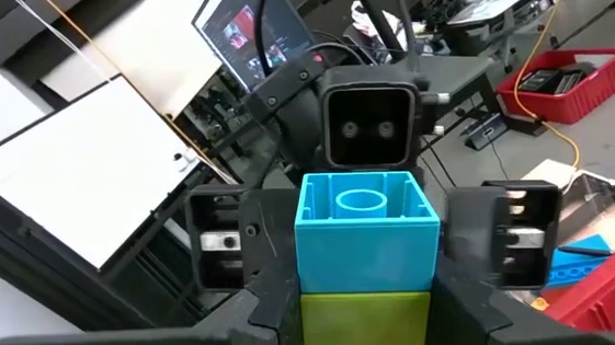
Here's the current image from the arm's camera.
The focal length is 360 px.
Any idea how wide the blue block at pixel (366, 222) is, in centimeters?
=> 3.3 cm.
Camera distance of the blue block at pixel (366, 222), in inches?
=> 3.1 in.
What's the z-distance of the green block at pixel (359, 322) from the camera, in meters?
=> 0.090 m.
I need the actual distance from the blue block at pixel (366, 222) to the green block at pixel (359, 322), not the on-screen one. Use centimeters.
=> 2.8 cm.
